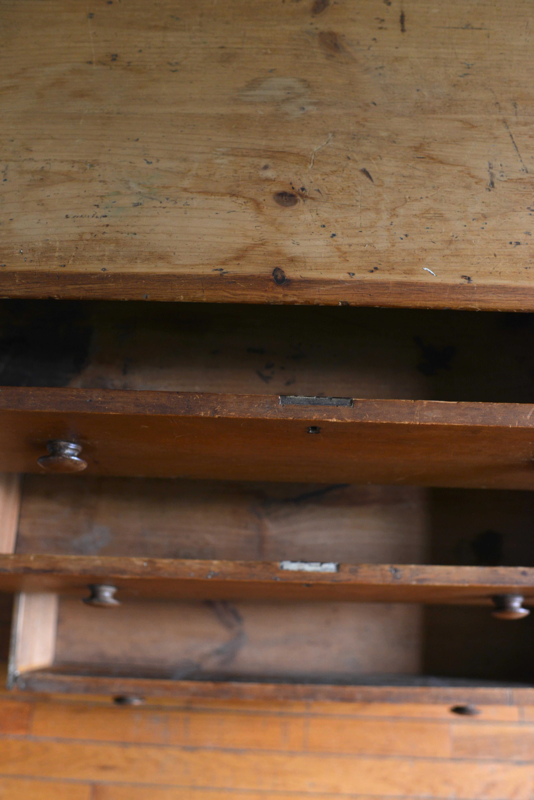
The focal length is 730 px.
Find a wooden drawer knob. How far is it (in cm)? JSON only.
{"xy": [62, 457], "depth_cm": 68.0}
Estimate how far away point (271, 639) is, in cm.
96.5
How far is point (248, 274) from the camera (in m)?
0.638
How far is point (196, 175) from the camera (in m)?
0.661
